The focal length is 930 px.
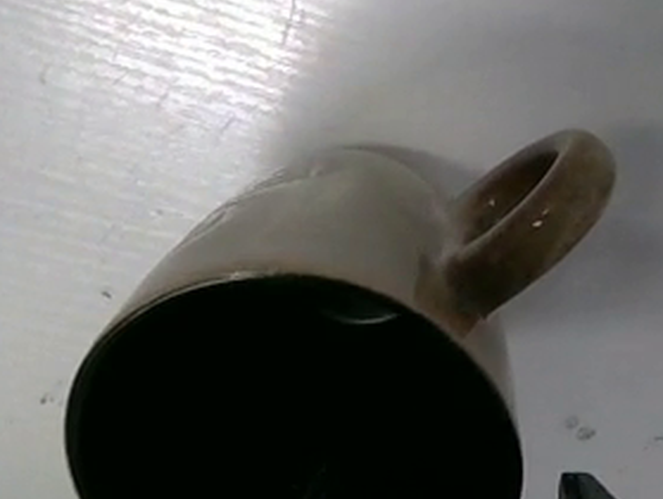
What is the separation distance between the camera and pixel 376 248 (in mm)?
133

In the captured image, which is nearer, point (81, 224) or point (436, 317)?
point (436, 317)

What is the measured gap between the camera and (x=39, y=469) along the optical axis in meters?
0.256

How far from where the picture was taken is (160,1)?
200mm

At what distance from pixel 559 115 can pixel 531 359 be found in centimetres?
6.0

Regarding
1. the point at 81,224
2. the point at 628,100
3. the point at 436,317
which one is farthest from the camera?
the point at 81,224

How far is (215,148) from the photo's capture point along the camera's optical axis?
0.692ft

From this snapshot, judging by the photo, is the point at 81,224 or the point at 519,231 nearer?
the point at 519,231

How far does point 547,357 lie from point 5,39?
0.135 meters

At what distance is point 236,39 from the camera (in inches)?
7.89

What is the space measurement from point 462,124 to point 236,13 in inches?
1.97

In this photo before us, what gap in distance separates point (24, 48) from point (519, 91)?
0.101m

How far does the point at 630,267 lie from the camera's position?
0.679 feet

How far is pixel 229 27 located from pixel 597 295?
0.098 m

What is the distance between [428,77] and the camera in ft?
0.647

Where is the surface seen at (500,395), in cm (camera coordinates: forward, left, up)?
(12.6, -2.3, -2.0)

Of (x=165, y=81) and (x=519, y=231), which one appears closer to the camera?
(x=519, y=231)

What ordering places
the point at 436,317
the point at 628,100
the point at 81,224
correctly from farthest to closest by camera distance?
the point at 81,224, the point at 628,100, the point at 436,317

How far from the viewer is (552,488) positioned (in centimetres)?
23.6

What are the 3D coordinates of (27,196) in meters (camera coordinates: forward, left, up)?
(0.222, 0.066, 0.011)

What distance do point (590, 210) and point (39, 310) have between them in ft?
0.495

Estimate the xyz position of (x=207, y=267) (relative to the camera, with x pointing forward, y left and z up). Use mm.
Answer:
(129, 16, -3)

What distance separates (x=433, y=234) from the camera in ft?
0.481
